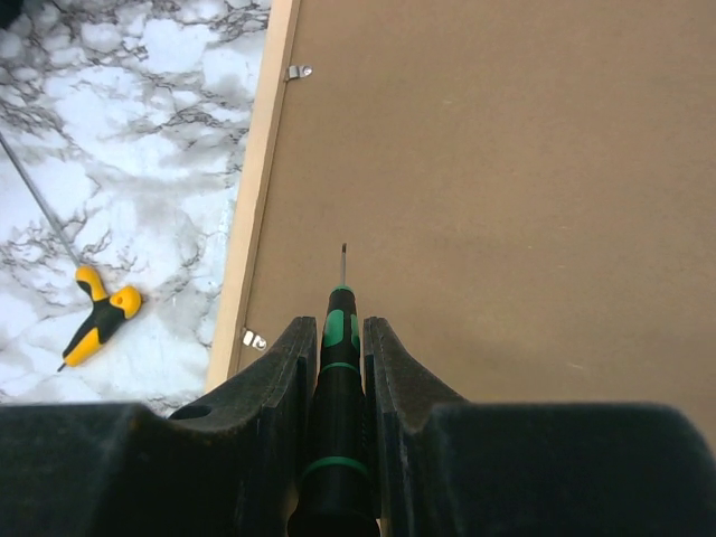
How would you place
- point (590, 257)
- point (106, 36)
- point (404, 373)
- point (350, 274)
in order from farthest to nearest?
1. point (106, 36)
2. point (350, 274)
3. point (590, 257)
4. point (404, 373)

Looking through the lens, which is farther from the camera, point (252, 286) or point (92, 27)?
point (92, 27)

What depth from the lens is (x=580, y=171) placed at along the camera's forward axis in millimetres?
239

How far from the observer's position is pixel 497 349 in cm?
24.7

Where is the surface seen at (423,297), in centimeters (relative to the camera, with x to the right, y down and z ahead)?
(3.6, 1.5, 25.8)

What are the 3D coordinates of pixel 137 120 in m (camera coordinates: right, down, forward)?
(-0.167, -0.112, 0.324)

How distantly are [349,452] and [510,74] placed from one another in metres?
0.24

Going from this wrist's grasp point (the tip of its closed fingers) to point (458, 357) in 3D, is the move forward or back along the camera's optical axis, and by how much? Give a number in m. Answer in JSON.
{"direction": "forward", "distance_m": 0.103}

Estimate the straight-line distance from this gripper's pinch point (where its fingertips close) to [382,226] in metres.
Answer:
0.13

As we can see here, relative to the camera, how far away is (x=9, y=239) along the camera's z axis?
13.76 inches

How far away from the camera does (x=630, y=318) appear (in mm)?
232

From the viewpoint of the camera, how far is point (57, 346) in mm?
334

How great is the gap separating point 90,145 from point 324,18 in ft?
0.67

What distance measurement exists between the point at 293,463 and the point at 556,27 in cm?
26.9

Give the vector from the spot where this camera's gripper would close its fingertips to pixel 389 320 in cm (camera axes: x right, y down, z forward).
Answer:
(2.3, 1.0, 11.3)

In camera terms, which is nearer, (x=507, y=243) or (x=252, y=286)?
(x=507, y=243)

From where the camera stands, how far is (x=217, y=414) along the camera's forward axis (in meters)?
0.07

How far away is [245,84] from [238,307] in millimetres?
155

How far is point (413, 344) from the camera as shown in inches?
10.16

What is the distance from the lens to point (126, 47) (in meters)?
0.33

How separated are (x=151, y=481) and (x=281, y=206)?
257 mm

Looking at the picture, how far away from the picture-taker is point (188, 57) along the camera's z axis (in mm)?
316

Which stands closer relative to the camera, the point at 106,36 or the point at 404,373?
the point at 404,373

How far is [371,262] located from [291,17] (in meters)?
0.17

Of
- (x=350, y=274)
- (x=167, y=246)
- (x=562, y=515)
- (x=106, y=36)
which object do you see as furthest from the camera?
(x=106, y=36)

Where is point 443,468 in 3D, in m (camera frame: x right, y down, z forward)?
(0.006, 0.014, 0.031)

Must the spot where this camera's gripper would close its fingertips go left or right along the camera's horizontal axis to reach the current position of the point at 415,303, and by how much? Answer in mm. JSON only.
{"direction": "right", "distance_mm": 38}
